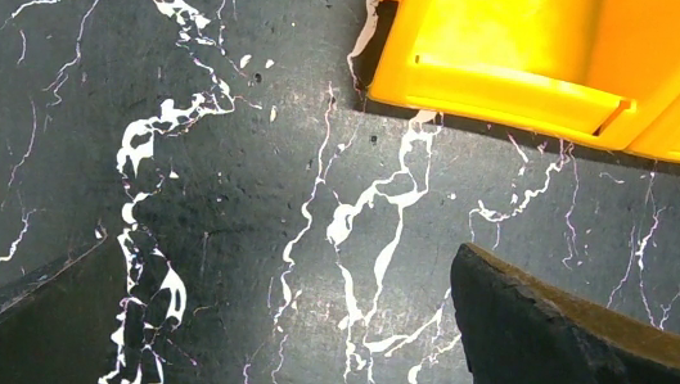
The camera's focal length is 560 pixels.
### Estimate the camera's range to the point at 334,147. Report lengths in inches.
10.8 inches or so.

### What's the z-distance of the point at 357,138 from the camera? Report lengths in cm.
It's roughly 27.6 centimeters from the lens.

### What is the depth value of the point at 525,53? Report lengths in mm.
Close to 278 millimeters.

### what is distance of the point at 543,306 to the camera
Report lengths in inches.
Approximately 4.0 inches.

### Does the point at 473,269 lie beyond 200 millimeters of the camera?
No

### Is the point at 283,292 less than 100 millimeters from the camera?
No

